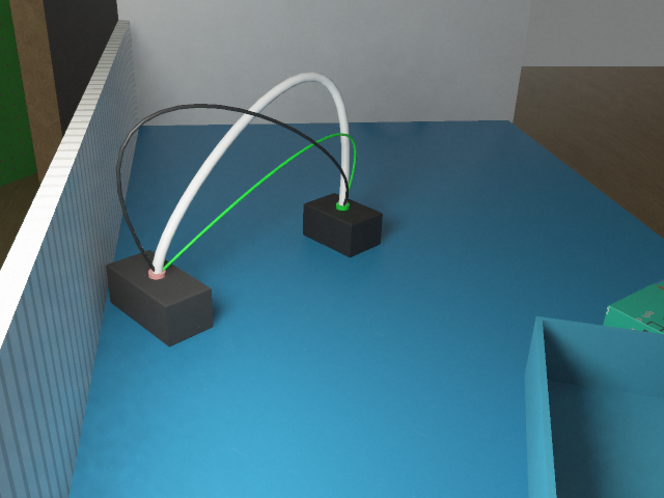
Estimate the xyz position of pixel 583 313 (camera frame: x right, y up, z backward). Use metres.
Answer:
(0.309, -0.080, -0.865)

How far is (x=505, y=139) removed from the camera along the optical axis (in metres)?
1.463

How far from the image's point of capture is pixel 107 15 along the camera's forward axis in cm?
230.7

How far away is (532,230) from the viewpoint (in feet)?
3.520

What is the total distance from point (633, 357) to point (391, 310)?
0.910 ft

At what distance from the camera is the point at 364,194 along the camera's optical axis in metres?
1.175

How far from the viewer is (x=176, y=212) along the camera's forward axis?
0.799 m

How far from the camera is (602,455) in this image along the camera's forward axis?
64.2 centimetres

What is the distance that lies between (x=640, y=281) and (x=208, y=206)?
637 mm

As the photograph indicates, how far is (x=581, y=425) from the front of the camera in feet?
2.224

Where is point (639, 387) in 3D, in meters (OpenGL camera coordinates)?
(0.315, -0.142, -0.720)

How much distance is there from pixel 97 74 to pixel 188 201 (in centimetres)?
30.6

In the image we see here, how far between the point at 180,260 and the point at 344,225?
0.224m

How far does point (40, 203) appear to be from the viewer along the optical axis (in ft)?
1.964

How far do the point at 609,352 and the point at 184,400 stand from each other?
1.398ft

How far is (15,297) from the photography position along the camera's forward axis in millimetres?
468

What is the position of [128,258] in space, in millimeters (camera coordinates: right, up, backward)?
(-238, -11, -837)
